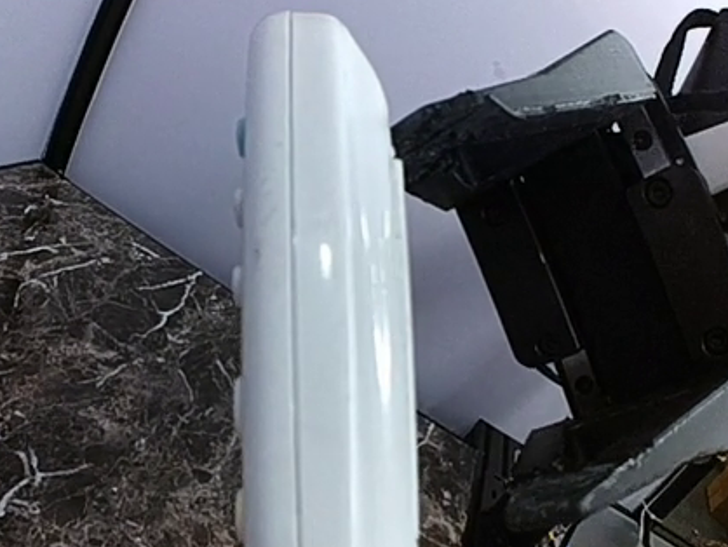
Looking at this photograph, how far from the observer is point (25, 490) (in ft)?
1.122

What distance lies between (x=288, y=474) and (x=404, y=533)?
0.019 metres

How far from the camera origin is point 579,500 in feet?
0.291

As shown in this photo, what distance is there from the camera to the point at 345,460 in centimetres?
6.2

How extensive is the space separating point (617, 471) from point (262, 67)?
3.42 inches

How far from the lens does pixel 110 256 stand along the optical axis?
64.8 cm

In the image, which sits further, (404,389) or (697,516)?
(697,516)

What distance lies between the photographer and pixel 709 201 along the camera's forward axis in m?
0.133

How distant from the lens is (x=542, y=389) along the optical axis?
75.2 cm

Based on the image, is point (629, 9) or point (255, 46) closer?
point (255, 46)

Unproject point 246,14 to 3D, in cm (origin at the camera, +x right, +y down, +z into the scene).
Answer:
(-14.9, -33.8, 71.8)

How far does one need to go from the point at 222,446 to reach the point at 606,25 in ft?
2.027

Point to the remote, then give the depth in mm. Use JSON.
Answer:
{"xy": [323, 401], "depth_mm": 64}

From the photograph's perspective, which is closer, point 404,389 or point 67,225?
point 404,389

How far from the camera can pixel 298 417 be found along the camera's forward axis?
0.063 meters

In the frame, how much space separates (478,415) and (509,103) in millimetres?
726

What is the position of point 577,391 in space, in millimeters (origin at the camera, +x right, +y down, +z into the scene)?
(61, 33, 161)

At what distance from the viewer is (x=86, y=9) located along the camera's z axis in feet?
2.315
